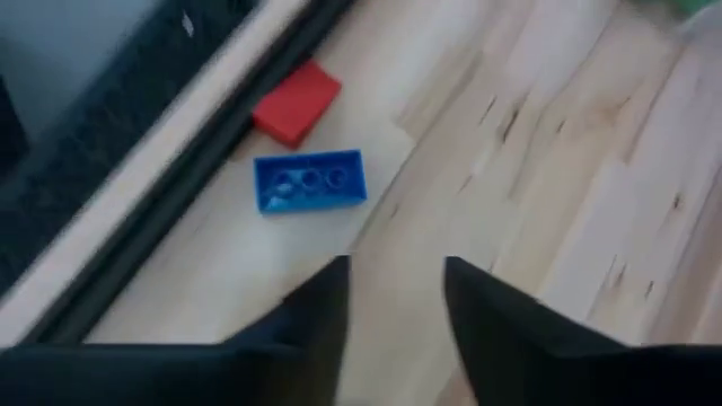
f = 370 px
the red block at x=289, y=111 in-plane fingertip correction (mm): left 57; up 34
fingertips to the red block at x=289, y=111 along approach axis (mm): 134
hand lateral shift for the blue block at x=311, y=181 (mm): left 42
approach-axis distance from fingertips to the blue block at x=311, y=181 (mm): 117
